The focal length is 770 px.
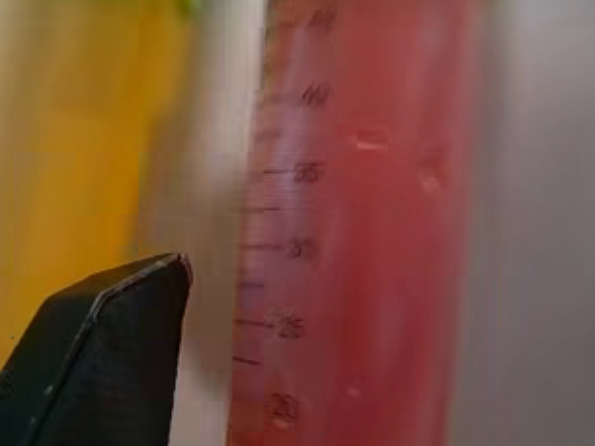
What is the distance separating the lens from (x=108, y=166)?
11.1 centimetres

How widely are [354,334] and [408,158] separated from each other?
23mm

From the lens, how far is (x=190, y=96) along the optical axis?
0.121 metres

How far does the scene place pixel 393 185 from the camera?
0.095 metres

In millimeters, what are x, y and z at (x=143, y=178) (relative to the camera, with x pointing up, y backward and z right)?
(7, -116, -22)

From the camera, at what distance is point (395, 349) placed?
9.4 cm

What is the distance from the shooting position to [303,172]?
0.097 metres

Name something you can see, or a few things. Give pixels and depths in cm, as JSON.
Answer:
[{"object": "yellow tube", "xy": [38, 170], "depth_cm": 10.8}]

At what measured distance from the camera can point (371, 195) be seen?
95 mm

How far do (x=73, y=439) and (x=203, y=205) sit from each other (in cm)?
5.4

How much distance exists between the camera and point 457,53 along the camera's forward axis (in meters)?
0.099

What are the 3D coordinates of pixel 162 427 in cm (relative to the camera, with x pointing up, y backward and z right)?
(-2.4, -9.2, -1.6)

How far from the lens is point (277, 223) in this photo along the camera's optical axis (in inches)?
3.86

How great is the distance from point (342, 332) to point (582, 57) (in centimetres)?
5.7

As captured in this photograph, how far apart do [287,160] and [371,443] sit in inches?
1.44
